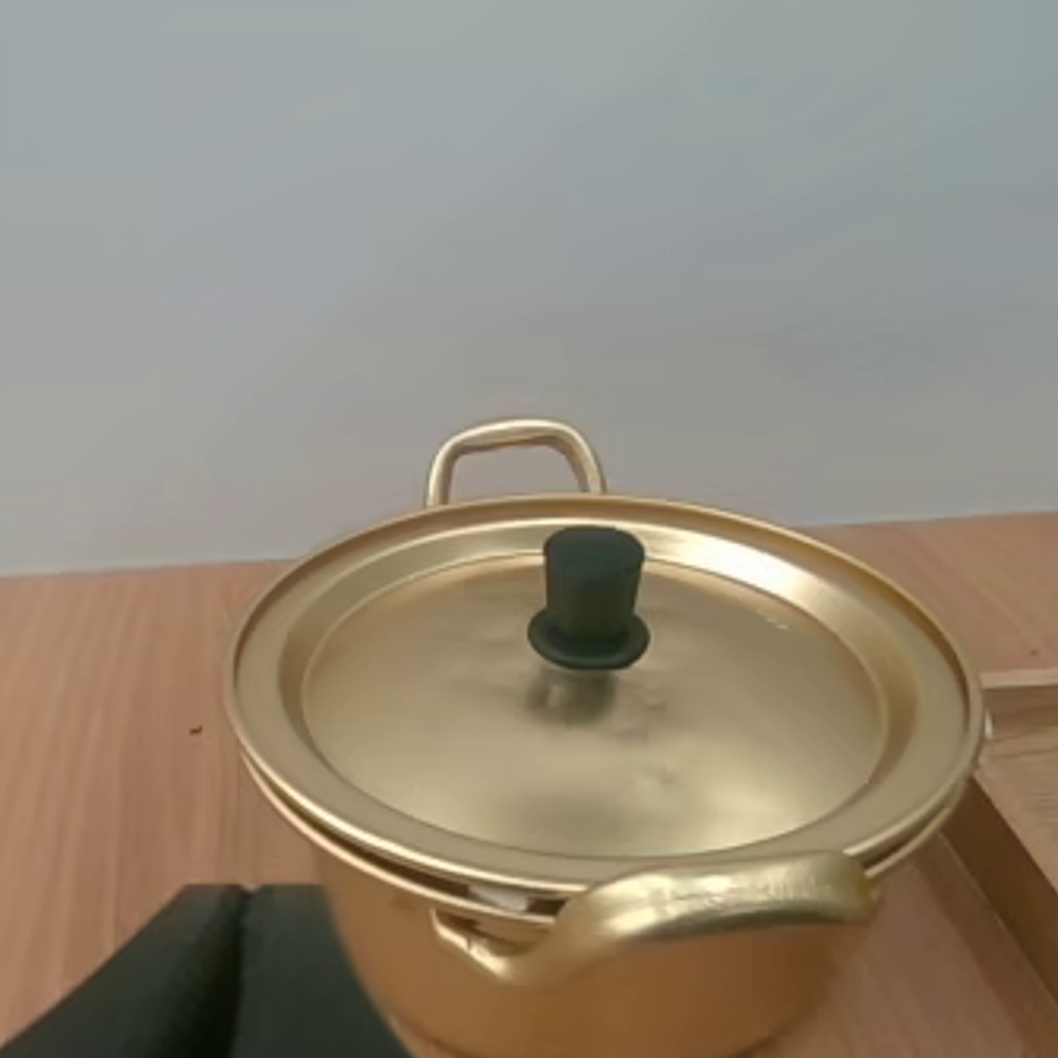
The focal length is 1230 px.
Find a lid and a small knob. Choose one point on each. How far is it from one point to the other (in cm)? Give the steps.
Lid: at (529, 693), depth ≈ 27.2 cm
Small knob: at (592, 630), depth ≈ 27.9 cm
Gap across the image ≈ 2.1 cm
Depth gap = 27.9 − 27.2 = 0.7 cm
Straight-line distance = √(gap across the image² + depth gap²) = √(2.1² + 0.7²) = 2.2 cm
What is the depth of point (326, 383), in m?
0.47
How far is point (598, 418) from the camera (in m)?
0.48
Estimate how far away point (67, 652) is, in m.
0.45
